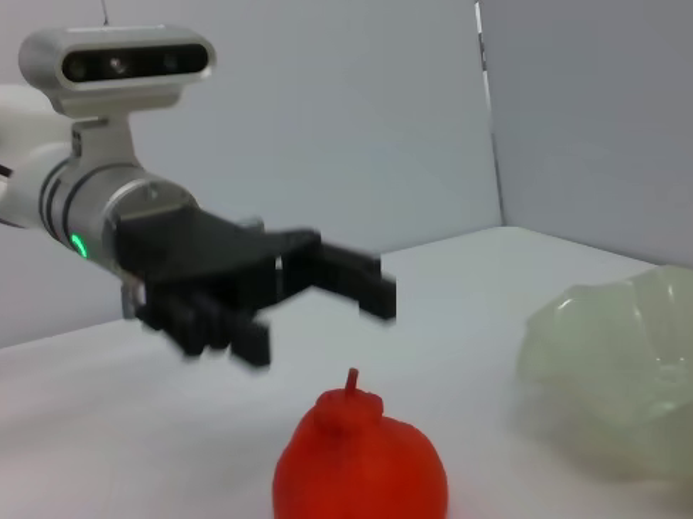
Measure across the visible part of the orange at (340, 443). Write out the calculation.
True span ≈ 6.8 cm
Edges: (288, 443), (430, 443)
Apparent span = 430 − 288 = 142 px
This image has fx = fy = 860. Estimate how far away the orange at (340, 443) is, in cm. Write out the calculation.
Depth = focal length × true span ÷ apparent span = 860 × 6.8 ÷ 142 = 41.2 cm
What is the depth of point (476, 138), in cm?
100.0
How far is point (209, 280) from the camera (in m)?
0.390
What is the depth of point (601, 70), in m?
0.813
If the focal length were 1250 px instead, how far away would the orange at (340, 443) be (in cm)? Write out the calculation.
Depth = focal length × true span ÷ apparent span = 1250 × 6.8 ÷ 142 = 59.9 cm
